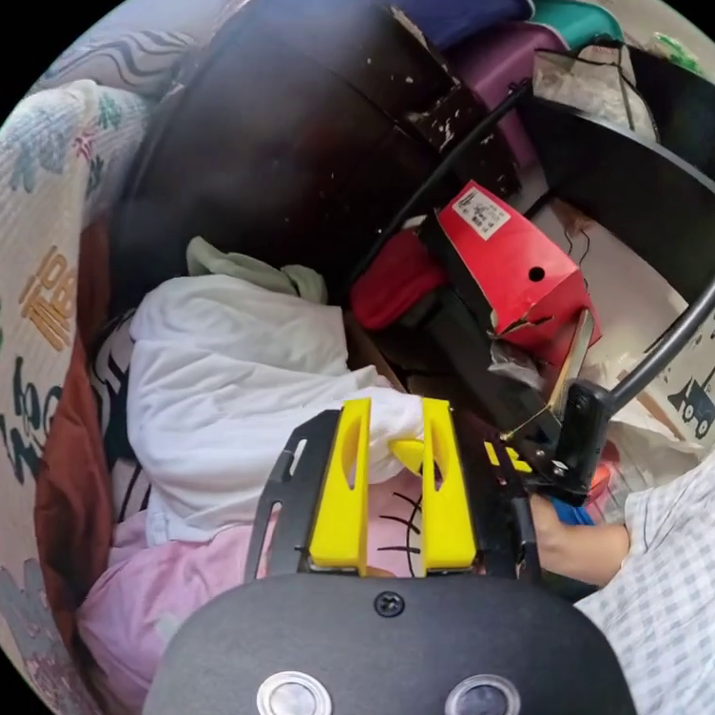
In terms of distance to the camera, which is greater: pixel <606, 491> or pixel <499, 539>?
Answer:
pixel <606, 491>
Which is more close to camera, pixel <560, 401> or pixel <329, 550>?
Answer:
pixel <329, 550>
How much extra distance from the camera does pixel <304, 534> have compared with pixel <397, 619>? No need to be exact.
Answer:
1 inch
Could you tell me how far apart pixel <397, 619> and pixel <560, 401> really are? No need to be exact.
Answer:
17 inches
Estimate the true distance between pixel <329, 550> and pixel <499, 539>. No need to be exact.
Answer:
2 inches
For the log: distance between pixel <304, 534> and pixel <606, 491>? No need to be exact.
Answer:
27 inches
